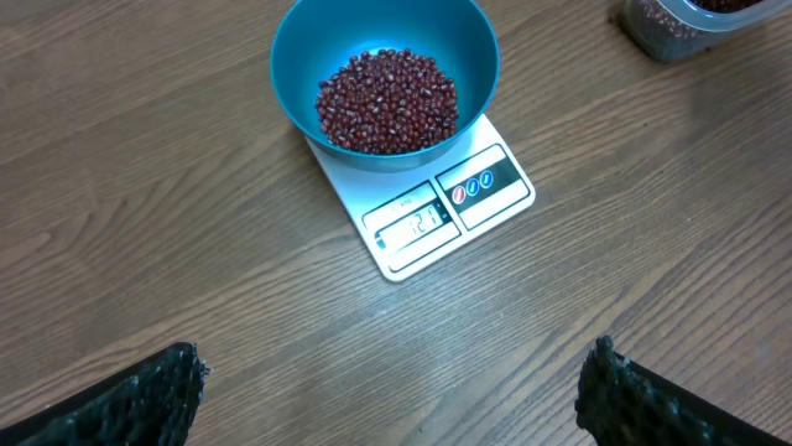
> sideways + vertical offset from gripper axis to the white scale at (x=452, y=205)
Right: 1.8 inches, then down: 2.6 inches
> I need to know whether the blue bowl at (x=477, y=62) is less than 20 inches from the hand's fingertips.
Yes
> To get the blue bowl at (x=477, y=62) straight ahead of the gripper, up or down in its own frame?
Up
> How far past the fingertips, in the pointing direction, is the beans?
10.8 inches
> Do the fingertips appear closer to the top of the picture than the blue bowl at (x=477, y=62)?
No
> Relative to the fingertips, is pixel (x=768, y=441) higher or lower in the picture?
Lower
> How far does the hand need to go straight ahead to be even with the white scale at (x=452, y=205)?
9.8 inches
